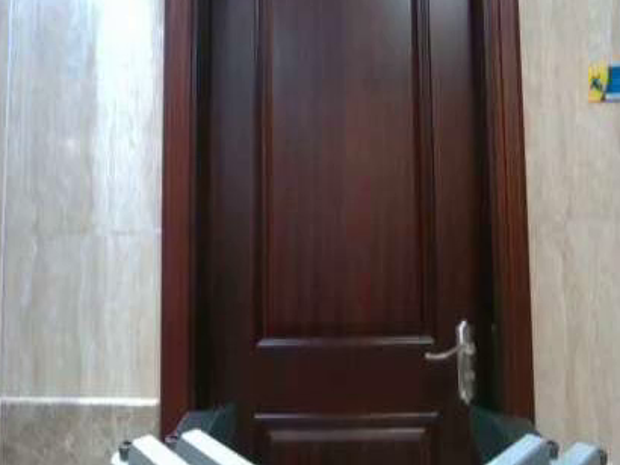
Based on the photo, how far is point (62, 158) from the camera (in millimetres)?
1236

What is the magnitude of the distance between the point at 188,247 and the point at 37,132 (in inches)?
18.53

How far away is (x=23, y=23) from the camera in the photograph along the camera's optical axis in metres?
1.276

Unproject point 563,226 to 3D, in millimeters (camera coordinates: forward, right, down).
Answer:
(1092, 579, -10)

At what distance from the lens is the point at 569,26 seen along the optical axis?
1138mm

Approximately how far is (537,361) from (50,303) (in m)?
1.149

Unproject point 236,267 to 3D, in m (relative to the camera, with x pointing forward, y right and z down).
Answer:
(1.231, -0.182, 0.066)

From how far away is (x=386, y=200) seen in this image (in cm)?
123.1

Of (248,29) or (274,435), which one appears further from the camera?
(248,29)

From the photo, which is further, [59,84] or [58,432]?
[59,84]

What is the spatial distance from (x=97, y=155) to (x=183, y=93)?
0.260m

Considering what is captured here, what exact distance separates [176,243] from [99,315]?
0.251 m

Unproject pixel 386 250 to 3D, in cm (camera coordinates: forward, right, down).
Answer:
(121.8, 19.2, 3.5)

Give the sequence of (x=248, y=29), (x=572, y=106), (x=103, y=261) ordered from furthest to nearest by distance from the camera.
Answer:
(x=248, y=29), (x=103, y=261), (x=572, y=106)

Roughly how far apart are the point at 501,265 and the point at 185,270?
0.718 meters

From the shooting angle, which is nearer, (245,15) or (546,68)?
(546,68)

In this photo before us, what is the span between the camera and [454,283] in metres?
1.196

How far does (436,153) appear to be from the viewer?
4.046ft

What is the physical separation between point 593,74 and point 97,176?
3.945 feet

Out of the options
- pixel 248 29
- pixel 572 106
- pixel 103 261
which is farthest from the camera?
pixel 248 29

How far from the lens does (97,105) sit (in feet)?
4.084

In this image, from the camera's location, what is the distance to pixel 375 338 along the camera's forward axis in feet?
3.913

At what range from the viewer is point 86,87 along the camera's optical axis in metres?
1.251
